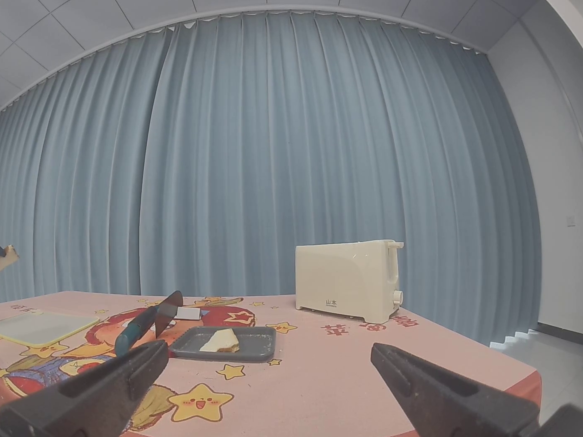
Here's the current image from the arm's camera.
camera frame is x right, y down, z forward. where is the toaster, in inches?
(6.3, 3.2, 16.2)
